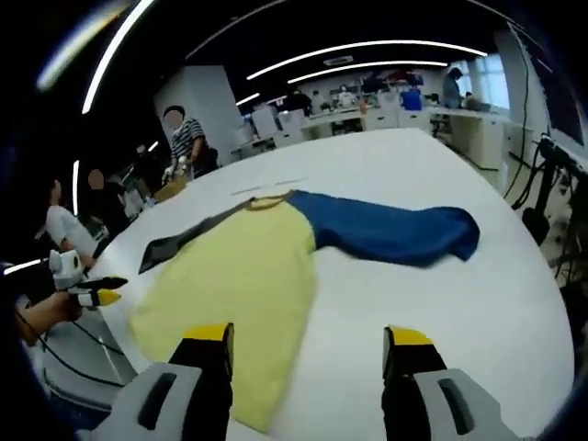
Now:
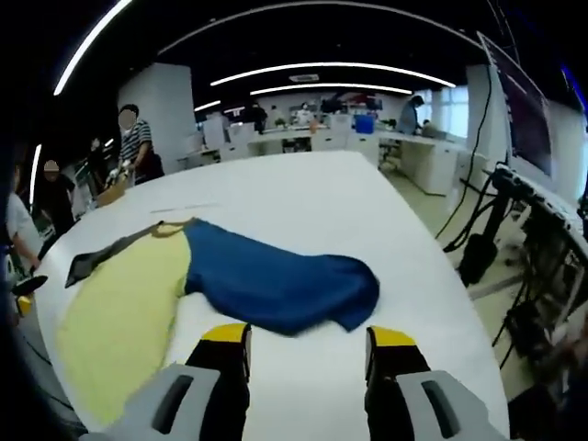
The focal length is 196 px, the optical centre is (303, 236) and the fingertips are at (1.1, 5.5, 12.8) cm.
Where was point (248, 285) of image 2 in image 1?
[377, 234]
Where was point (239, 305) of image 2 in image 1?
[375, 249]
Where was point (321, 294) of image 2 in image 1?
[438, 235]
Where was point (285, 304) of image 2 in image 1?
[412, 245]
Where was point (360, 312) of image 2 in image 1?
[470, 246]
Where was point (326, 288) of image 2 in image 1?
[441, 231]
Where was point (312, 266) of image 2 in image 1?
[424, 217]
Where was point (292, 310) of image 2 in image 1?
[420, 249]
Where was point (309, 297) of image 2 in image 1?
[430, 237]
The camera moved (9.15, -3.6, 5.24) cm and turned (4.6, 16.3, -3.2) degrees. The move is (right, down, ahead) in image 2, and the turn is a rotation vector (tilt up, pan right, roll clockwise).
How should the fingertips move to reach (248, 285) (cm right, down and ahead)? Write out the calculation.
In image 1: (377, 234)
Lens distortion: too large to triangulate
Depth by eye ≈ 22.0 cm
Right of the camera ≈ -6.5 cm
Down from the camera ≈ 5.8 cm
Offset = (right, down, depth) - fingertips = (-6.5, 5.8, 22.0) - (1.1, 5.5, 12.8) = (-7.6, 0.3, 9.2) cm
Is that point where the fingertips would close? no
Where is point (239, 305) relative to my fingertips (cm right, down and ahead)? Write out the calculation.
In image 1: (375, 249)
Lens distortion: too large to triangulate
Depth by eye ≈ 19.7 cm
Right of the camera ≈ -7.0 cm
Down from the camera ≈ 7.6 cm
Offset = (right, down, depth) - fingertips = (-7.0, 7.6, 19.7) - (1.1, 5.5, 12.8) = (-8.1, 2.1, 6.9) cm
Is that point where the fingertips would close? no
